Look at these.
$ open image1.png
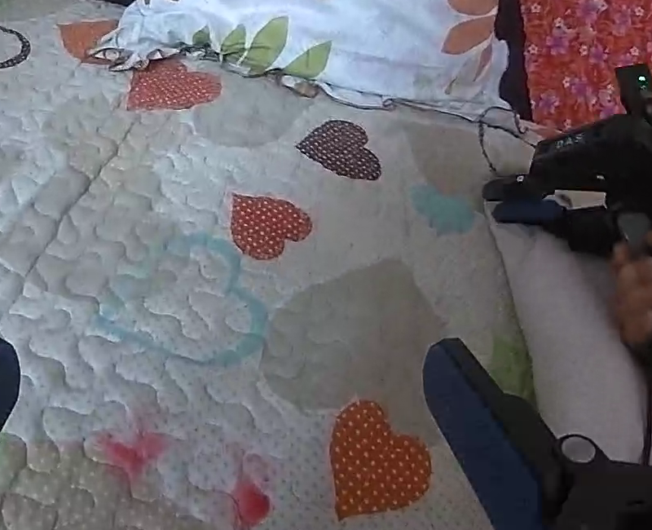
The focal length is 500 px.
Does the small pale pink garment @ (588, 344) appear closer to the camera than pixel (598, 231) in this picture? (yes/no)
Yes.

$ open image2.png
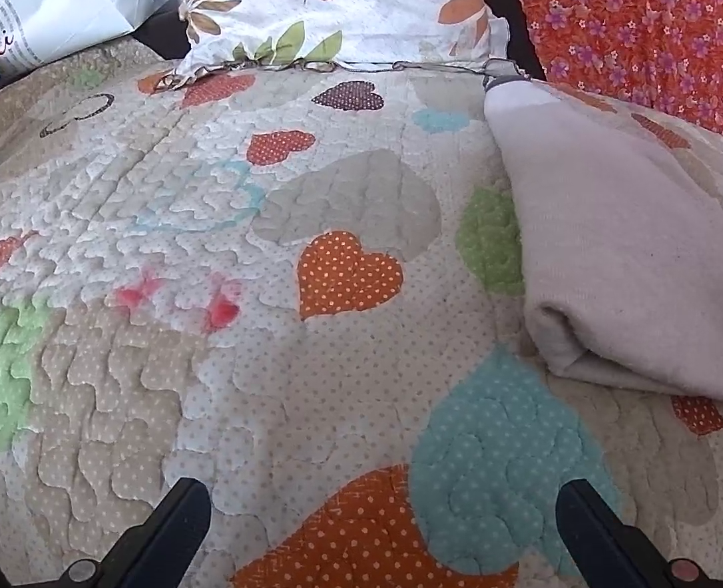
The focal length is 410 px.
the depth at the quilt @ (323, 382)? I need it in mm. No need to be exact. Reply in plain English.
161 millimetres.

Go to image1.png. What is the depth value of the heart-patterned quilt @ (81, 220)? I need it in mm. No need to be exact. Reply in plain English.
Maybe 281 millimetres.

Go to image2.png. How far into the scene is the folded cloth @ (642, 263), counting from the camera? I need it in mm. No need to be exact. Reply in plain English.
About 155 millimetres.

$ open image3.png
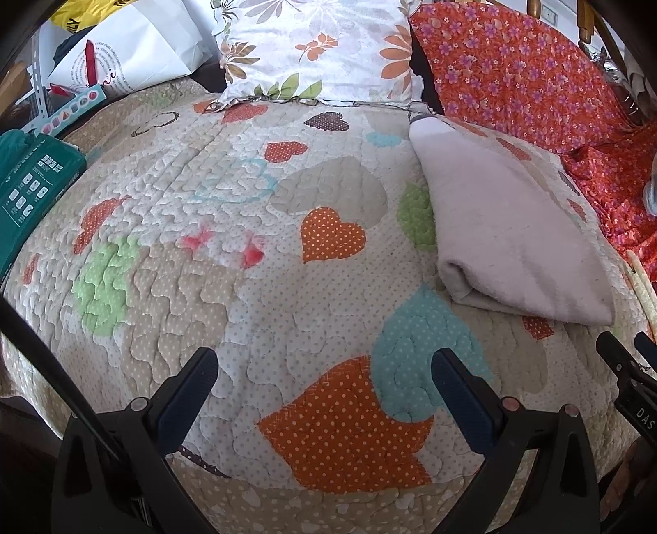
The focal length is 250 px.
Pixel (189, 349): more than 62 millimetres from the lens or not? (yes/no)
Yes.

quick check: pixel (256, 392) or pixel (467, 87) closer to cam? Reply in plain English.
It looks like pixel (256, 392) is nearer.

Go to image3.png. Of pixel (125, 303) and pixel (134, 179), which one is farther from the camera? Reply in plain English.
Pixel (134, 179) sits farther back.

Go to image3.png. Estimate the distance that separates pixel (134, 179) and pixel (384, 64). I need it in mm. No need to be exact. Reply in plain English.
Around 467 millimetres.

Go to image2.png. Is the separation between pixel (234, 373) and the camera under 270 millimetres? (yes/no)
Yes.

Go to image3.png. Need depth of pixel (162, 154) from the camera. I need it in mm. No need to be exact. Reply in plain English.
Looks like 289 millimetres.

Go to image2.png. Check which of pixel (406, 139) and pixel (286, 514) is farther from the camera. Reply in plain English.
Probably pixel (406, 139).

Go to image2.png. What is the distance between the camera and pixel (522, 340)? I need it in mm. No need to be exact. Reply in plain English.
Its depth is about 174 millimetres.

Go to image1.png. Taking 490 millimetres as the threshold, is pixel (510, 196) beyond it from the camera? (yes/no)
No.

